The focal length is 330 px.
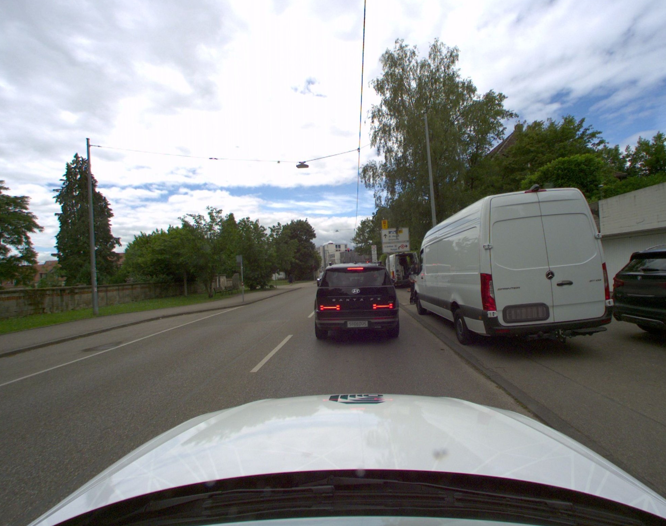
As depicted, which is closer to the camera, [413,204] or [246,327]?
[246,327]

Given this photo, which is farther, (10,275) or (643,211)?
(10,275)

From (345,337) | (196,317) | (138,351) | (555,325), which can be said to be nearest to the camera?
(555,325)

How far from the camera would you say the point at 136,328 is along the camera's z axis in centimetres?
1230

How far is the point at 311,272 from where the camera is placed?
77.9 m

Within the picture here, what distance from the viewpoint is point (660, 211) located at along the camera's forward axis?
30.8 feet

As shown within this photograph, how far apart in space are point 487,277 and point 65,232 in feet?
188

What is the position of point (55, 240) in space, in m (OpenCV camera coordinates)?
(-37.62, -2.99, 47.47)

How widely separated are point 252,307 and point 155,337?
7.96 metres

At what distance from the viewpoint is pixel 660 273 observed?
4.75 metres

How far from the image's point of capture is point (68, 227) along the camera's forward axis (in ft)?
155

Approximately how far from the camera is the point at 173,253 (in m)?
25.9

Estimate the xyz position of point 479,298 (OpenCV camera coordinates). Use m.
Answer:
(2.37, 0.57, 5.19)

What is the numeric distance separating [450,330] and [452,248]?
6.89 feet

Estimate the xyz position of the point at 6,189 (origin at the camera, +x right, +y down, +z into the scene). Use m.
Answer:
(-38.96, -8.68, 42.34)

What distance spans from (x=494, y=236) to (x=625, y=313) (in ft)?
9.46

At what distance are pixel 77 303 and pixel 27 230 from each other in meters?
34.3

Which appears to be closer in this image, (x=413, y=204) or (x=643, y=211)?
(x=643, y=211)

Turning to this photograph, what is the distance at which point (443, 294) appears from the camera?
290 inches

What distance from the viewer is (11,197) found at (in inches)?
1685

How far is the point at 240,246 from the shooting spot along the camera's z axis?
33.9m

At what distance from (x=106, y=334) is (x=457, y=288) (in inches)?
441

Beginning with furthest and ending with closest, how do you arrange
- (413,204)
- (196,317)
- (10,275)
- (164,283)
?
(10,275)
(164,283)
(413,204)
(196,317)
